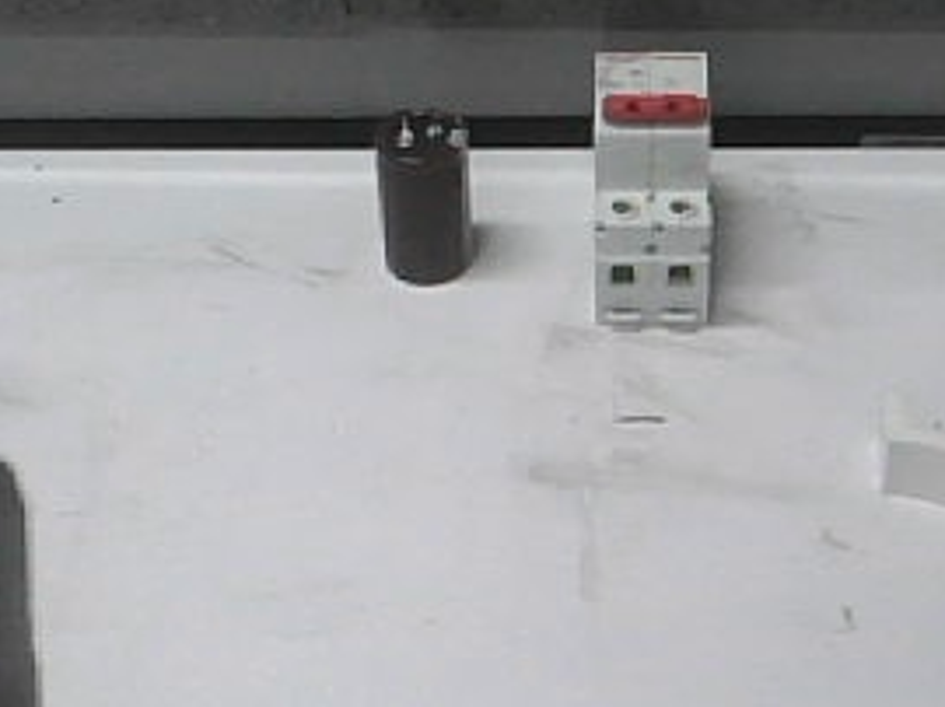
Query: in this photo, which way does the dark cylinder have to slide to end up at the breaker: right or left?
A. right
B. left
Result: A
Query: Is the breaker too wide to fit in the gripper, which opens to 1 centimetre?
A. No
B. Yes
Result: B
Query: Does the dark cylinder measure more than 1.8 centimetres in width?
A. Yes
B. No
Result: A
